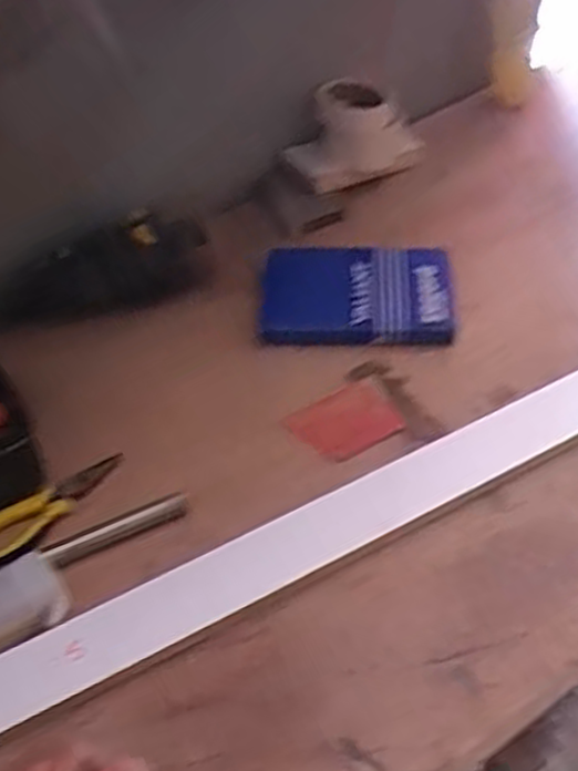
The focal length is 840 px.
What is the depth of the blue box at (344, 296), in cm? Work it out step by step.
Edge pixels: (258, 297), (454, 294)
Actual span ~ 22.5 cm
Apparent span = sqrt((454 - 258)**2 + (297 - 294)**2) = 196 px
Distance = focal length * actual span / apparent span = 840 * 22.5 / 196 = 96.4 cm
